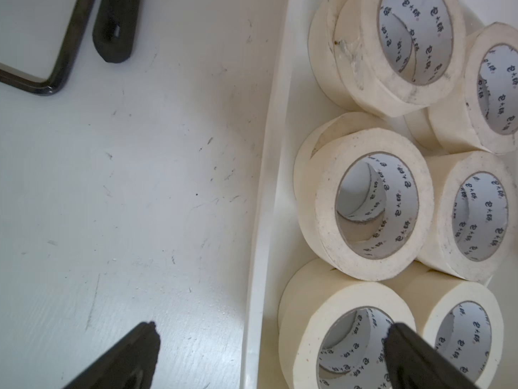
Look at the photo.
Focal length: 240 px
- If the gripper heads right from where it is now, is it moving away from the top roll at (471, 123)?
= no
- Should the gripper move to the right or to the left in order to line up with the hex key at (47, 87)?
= left
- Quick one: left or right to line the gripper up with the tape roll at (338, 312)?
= right
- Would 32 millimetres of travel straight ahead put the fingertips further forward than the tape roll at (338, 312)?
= no
